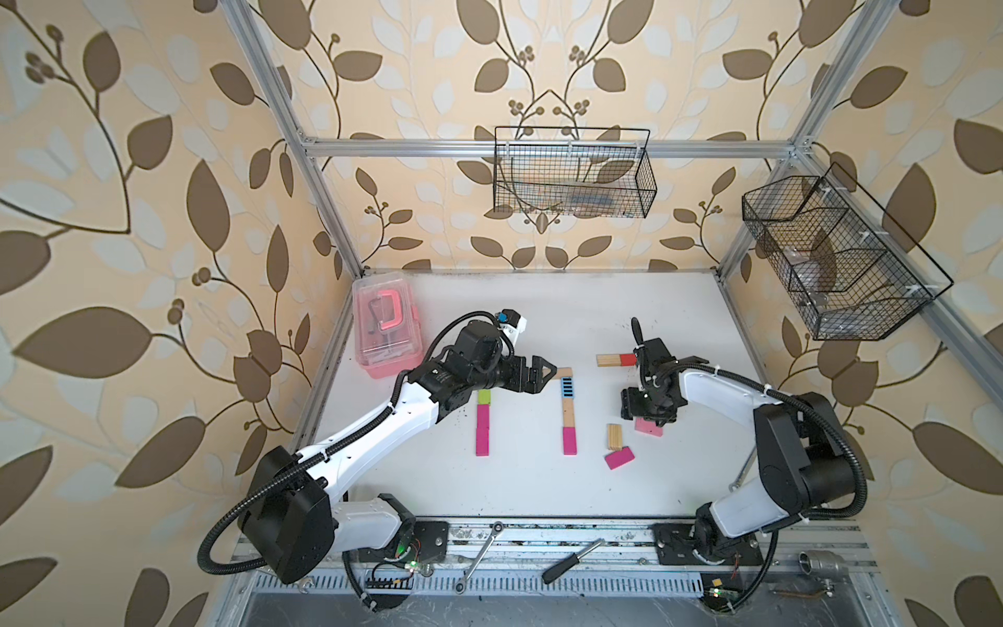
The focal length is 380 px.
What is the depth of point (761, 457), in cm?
49.3
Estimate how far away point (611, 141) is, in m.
0.925
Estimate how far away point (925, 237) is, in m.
0.651
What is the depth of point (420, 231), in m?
1.149
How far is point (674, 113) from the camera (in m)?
0.886
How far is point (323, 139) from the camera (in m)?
0.934
